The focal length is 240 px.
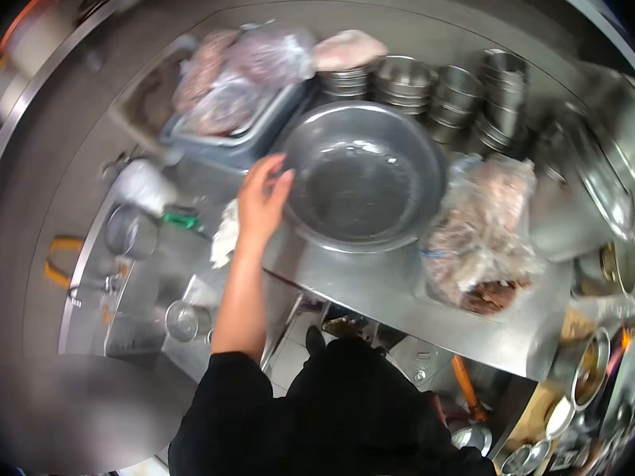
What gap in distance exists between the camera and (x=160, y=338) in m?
0.874

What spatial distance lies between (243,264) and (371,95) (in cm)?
55.3

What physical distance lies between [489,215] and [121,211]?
1.057 m

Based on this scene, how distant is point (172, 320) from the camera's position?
0.858m

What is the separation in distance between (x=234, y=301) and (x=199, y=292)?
2.595 ft

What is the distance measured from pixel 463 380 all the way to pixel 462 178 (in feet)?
3.461

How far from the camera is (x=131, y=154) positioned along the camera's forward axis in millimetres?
617

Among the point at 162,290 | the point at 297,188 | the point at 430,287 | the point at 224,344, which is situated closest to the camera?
the point at 224,344

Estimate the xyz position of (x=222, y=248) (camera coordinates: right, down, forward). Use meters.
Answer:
(-0.244, 0.026, 0.598)

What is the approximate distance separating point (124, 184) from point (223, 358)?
1.901 ft

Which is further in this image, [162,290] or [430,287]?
[162,290]

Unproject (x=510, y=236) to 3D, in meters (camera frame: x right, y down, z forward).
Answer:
(0.369, -0.005, 0.357)

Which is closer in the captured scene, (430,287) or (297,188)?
(430,287)

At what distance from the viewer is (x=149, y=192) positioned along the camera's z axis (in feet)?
1.932

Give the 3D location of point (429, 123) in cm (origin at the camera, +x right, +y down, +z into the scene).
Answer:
(34.4, -35.2, 63.4)

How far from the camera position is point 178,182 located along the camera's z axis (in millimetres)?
725

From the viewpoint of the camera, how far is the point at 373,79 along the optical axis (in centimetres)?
51.5

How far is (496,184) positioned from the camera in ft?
1.328

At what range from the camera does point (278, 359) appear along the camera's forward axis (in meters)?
1.355

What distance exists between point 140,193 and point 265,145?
0.396 m

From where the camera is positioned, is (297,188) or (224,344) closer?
(224,344)

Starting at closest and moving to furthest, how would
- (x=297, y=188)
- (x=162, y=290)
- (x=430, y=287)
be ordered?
1. (x=430, y=287)
2. (x=297, y=188)
3. (x=162, y=290)

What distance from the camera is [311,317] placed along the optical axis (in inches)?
54.88
